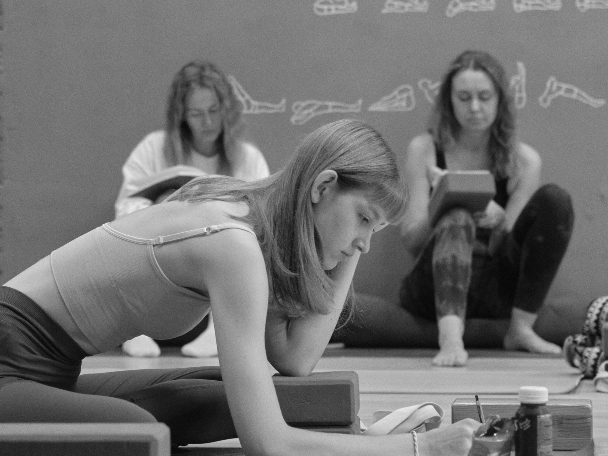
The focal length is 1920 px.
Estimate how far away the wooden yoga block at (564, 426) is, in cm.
321.6
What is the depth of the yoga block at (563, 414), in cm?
321.6
